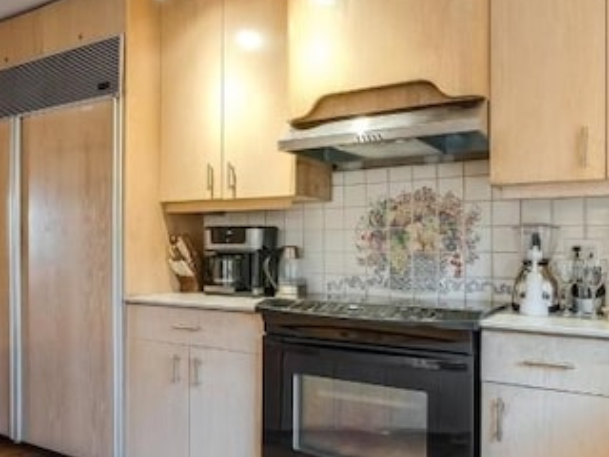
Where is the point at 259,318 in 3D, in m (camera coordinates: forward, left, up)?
(2.38, 0.19, -0.37)

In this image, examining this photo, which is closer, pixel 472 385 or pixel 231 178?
pixel 472 385

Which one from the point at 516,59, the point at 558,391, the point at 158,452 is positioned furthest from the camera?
the point at 158,452

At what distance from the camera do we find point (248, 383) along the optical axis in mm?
2390

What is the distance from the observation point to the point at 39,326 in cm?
299

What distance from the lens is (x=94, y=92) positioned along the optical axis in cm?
286

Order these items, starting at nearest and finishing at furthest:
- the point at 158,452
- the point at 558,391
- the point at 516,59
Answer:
the point at 558,391 < the point at 516,59 < the point at 158,452

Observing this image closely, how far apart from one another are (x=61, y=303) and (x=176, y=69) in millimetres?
1329

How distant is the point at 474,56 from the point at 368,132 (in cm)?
43

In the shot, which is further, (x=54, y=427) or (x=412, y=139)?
(x=54, y=427)

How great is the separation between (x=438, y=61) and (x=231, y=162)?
101 cm

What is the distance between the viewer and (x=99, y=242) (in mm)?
2807

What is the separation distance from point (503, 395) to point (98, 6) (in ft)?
8.28

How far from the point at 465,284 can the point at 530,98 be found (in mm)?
798

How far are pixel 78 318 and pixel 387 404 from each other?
1626mm

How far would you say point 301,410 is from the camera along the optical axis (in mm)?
2248

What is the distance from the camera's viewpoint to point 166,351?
2608 mm

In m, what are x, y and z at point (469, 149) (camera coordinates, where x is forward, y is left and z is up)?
(2.39, -0.62, 0.30)

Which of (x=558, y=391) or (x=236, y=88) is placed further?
(x=236, y=88)

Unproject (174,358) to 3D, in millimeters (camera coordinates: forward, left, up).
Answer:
(2580, 590, -588)

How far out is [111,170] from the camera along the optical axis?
2.78 metres

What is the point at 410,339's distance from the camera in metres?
2.02

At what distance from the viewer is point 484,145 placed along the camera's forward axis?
233 centimetres
